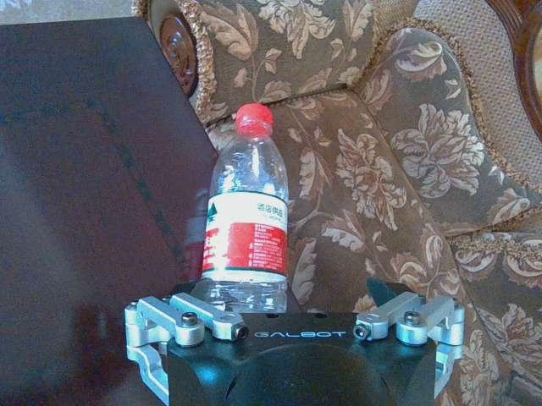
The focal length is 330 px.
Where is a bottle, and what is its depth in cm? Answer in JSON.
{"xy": [243, 277], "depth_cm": 22.4}
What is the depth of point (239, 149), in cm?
26.7
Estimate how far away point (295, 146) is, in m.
0.84
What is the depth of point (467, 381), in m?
0.93
